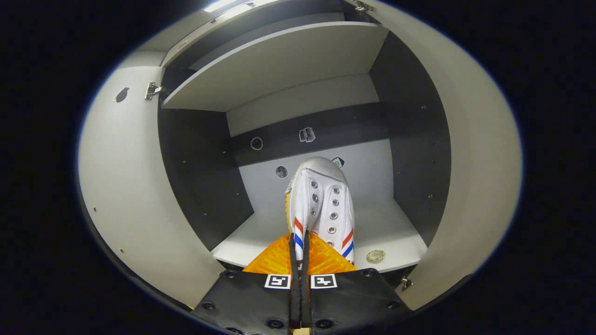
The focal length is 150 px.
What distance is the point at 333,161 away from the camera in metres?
0.392

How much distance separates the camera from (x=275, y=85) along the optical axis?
0.338 m

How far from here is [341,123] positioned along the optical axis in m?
0.360

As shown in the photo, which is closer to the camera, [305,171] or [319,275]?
[319,275]

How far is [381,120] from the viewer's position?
0.332 meters

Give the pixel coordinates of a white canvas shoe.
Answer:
(321, 204)

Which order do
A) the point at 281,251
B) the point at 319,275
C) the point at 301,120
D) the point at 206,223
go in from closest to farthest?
1. the point at 319,275
2. the point at 281,251
3. the point at 206,223
4. the point at 301,120

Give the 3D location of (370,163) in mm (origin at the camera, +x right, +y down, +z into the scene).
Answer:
(194, -23, 370)

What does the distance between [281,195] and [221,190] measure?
0.608 feet

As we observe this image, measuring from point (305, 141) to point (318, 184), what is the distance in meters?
0.259

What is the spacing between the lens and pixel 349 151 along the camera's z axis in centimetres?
37.5

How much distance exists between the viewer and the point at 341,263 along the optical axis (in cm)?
8.3

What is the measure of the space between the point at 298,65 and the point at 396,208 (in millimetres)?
468

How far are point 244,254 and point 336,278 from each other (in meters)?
0.298

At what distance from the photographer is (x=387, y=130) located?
1.099 ft

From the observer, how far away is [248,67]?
222mm

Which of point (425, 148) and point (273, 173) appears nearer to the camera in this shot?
point (425, 148)

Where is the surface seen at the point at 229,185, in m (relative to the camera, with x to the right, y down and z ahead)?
(-0.213, 0.051, 0.421)
